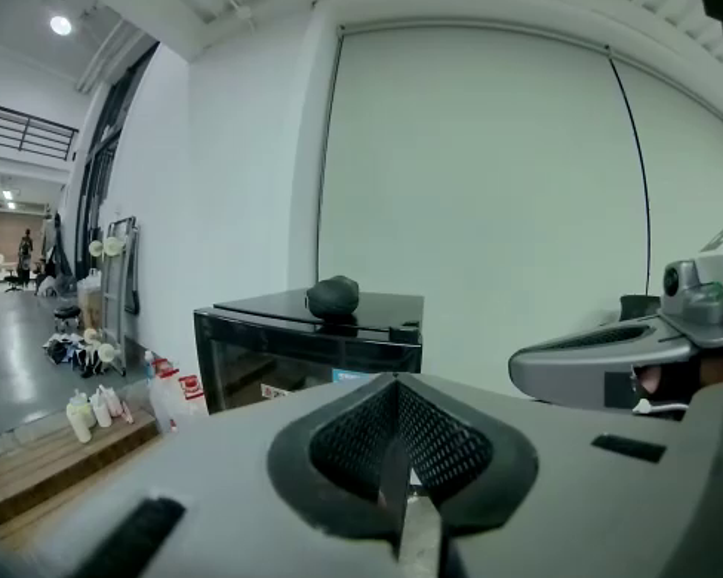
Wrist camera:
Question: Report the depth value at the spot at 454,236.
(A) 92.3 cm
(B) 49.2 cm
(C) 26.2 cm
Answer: (A) 92.3 cm

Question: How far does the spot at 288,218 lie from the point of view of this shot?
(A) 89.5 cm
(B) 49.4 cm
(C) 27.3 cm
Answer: (A) 89.5 cm

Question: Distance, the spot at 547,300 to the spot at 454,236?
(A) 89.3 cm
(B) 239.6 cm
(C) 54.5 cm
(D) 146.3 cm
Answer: (C) 54.5 cm

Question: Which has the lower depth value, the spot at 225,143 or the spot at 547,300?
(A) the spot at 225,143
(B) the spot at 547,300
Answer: (B) the spot at 547,300

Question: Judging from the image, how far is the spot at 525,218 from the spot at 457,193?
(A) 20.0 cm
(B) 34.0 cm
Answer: (B) 34.0 cm

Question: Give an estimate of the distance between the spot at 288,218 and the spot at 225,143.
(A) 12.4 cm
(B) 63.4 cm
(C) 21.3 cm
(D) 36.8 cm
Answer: (B) 63.4 cm

